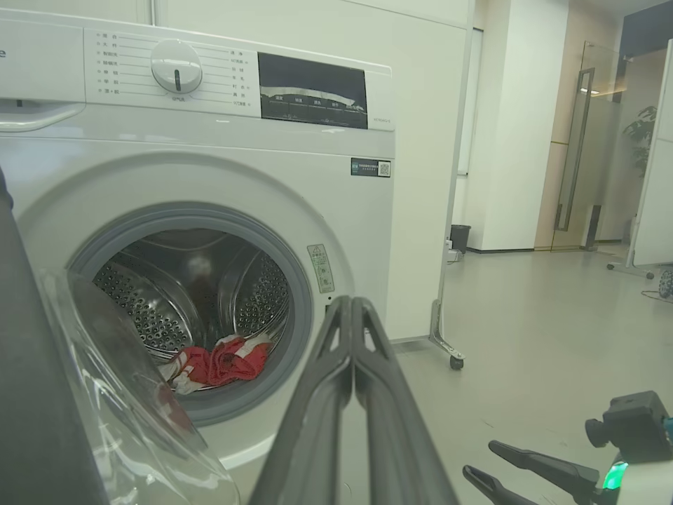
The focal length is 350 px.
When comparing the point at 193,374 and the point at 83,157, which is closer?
the point at 83,157

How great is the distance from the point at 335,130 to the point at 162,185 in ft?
0.773

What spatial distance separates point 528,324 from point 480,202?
1.865 m

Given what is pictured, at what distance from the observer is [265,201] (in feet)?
1.454

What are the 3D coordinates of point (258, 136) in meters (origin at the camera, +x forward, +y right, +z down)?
(0.428, -0.096, -0.143)

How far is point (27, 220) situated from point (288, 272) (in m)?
0.291

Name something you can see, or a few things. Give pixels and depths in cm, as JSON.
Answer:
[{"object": "washing machine", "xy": [211, 174], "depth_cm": 41.2}]

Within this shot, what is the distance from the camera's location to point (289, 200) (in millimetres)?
455

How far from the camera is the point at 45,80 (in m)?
0.339

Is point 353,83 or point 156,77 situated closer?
point 156,77

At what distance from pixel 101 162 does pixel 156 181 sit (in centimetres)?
5.6

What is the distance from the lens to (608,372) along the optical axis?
1.302 meters

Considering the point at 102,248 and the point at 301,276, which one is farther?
the point at 301,276

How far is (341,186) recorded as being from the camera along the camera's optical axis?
1.580ft

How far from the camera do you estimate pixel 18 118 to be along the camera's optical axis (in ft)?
1.105

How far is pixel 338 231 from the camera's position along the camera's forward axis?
48.6cm

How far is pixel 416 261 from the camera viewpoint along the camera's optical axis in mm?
1271

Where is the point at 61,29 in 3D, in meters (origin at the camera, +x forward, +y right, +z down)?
(0.342, -0.285, -0.231)
